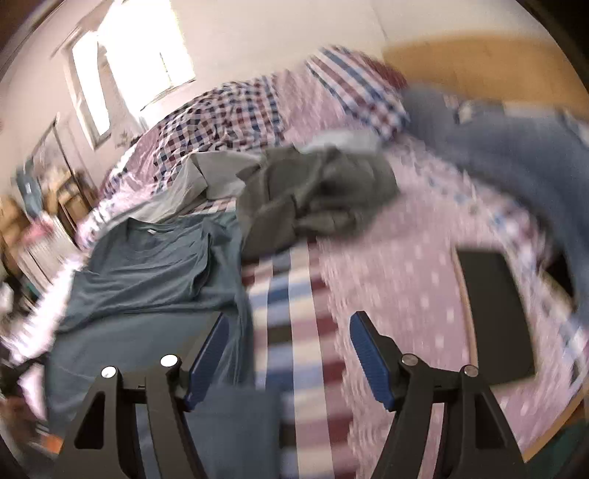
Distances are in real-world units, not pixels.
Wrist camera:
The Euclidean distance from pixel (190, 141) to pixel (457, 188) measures 892 millimetres.
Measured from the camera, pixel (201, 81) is 950 millimetres away.
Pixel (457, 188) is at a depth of 315 millimetres.
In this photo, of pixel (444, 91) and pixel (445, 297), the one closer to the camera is pixel (445, 297).
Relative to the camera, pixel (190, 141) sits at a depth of 757 millimetres.
